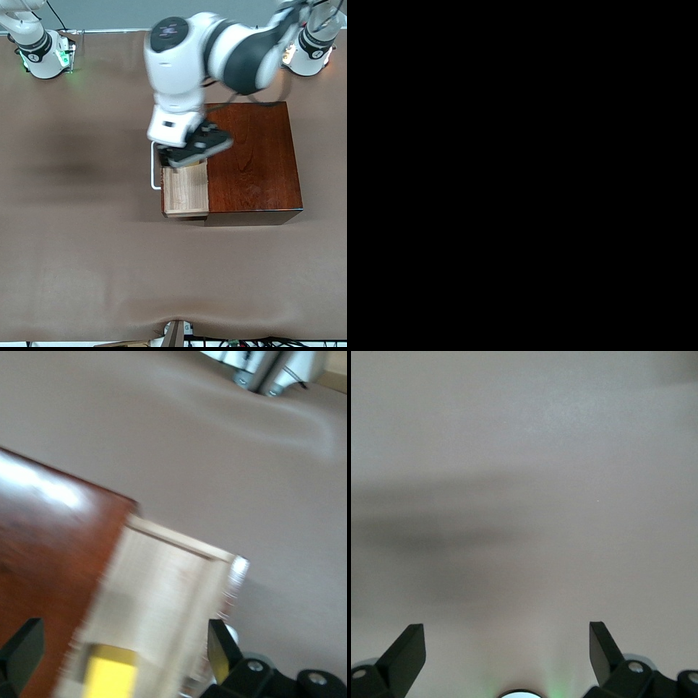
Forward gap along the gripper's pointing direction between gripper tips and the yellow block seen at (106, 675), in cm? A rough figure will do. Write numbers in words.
fifteen centimetres

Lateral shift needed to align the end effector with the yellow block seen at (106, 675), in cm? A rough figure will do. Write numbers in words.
left three centimetres

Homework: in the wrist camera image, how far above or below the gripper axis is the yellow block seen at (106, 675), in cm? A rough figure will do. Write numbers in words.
down twelve centimetres

